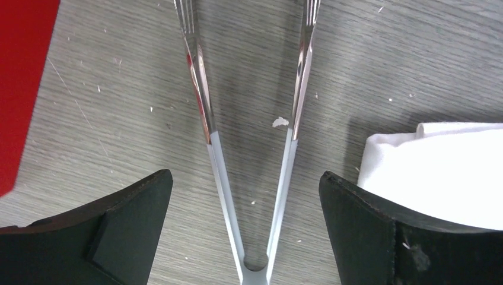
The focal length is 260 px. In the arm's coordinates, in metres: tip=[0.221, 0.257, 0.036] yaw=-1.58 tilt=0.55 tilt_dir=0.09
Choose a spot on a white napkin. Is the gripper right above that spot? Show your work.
White napkin: pixel (432, 169)
Where the gripper would land: (246, 159)
Offset right in the image ≈ 0.108 m
Offset up in the image ≈ 0.006 m, after correcting for the viewing angle (in raw pixels, the point is below the landing spot)
Image right, in the arm's axes = (cos(yaw), sin(yaw)) = (cos(-1.58), sin(-1.58)) = (-0.009, -1.000)
Image up, in the arm's axes = (-sin(yaw), cos(yaw)) = (1.000, -0.009)
Move = offset right · image right + offset up · image up = 0.108 · (-0.009, -1.000) + 0.006 · (1.000, -0.009) = (0.005, -0.108) m
Goal = tip + move = (0.221, 0.257) + (0.005, -0.108) = (0.226, 0.149) m
Distance to move = √(0.005² + (-0.108)²) = 0.108 m
Lined up (within 0.02 m)? 0.108 ≥ 0.02, so no
